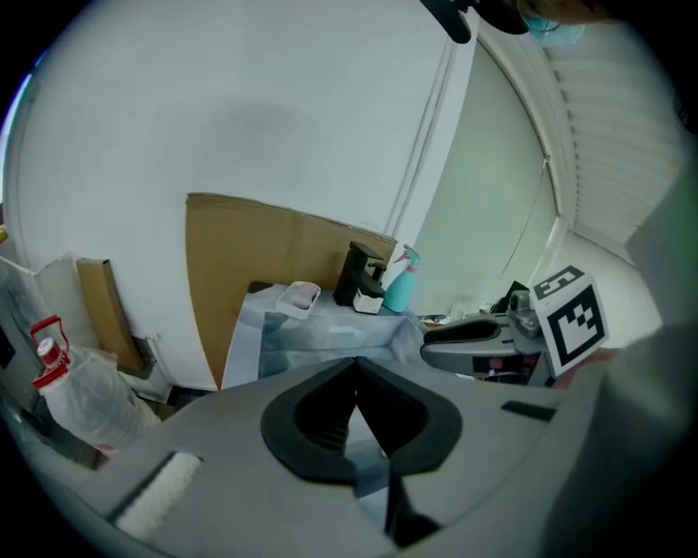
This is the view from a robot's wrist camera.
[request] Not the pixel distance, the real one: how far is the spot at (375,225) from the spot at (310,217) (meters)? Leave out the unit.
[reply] 0.208
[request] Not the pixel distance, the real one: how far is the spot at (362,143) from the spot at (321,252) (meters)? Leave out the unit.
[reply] 0.328
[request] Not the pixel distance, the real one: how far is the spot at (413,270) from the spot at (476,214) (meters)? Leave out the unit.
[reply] 0.854
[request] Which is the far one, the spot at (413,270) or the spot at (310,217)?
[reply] spot at (413,270)
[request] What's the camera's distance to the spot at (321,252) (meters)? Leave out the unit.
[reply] 0.454
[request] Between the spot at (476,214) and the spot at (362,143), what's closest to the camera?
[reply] spot at (362,143)
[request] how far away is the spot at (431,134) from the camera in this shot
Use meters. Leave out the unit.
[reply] 0.398
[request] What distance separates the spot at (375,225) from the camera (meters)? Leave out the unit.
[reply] 0.505
